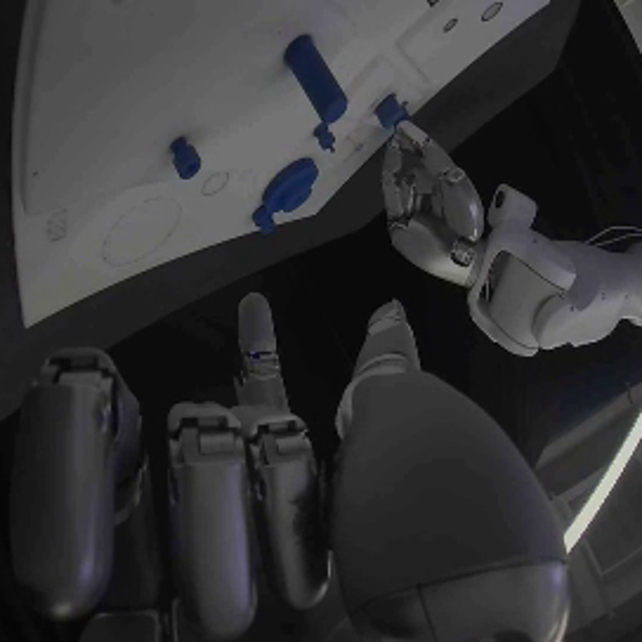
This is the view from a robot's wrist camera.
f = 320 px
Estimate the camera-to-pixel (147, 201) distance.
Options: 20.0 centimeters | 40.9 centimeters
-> 20.0 centimeters
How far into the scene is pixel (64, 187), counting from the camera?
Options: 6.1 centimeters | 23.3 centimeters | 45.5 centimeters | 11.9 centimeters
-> 11.9 centimeters
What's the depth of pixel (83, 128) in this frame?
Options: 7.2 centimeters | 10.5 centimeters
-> 10.5 centimeters
